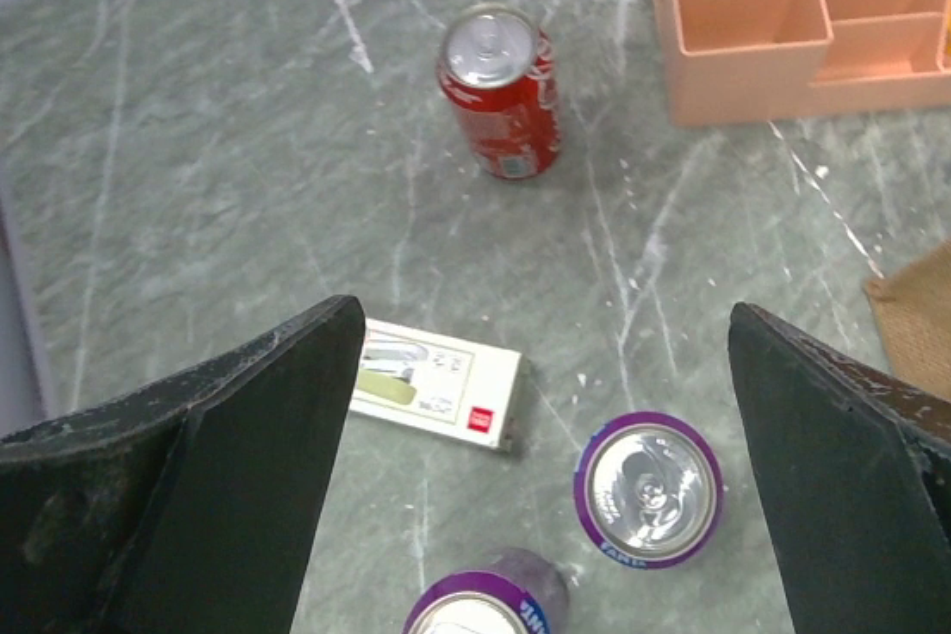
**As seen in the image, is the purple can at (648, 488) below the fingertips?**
yes

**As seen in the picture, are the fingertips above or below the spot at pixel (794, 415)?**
above

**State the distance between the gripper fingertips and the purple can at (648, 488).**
163 millimetres

